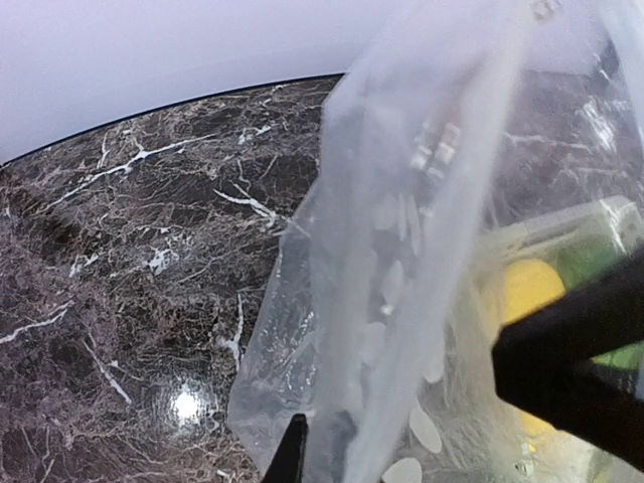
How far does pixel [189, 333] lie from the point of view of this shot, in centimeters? 28.6 centimeters
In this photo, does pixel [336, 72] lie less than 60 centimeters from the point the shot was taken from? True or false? true
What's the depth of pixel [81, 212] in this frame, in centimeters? 36.2 centimeters
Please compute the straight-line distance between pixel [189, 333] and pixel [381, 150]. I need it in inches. 11.0 inches
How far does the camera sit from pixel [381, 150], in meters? 0.380 meters
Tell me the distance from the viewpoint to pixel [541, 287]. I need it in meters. 0.244 meters
